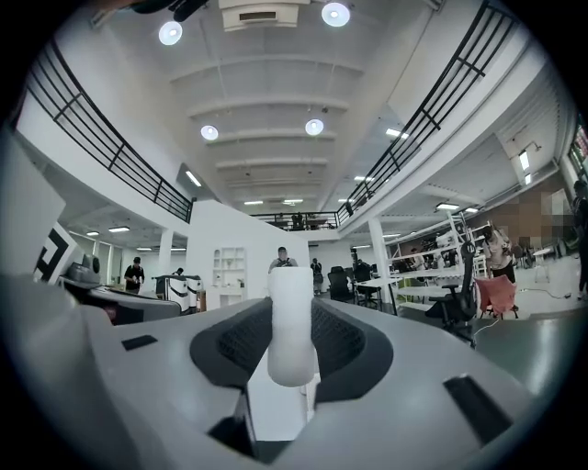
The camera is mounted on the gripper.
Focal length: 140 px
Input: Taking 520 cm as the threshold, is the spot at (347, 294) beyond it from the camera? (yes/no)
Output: No
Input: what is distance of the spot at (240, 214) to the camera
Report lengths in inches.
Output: Roughly 164.5 in
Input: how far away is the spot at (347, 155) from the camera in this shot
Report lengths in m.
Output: Roughly 4.481 m
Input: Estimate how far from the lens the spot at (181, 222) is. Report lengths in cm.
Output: Roughly 360.6 cm
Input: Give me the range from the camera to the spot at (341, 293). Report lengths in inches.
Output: Roughly 120.3 in
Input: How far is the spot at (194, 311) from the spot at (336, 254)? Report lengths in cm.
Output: Roughly 561.0 cm
